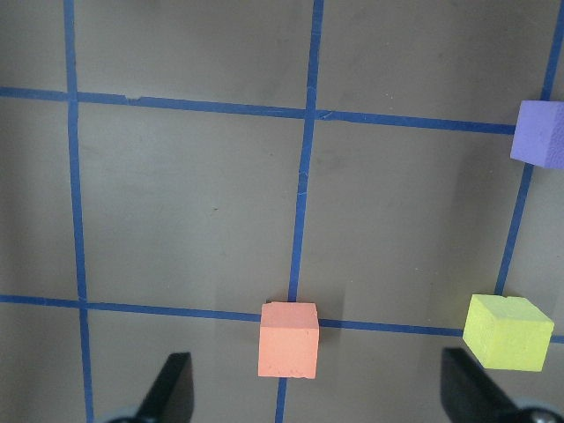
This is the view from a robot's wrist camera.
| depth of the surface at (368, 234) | 458 mm |
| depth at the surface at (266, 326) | 423 mm |
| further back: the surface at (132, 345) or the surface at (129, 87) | The surface at (132, 345) |
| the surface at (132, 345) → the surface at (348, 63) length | 409 mm |
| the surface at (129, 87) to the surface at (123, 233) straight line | 158 mm |
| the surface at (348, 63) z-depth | 410 mm |
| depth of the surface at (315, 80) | 415 mm |
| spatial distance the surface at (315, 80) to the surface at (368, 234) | 176 mm |
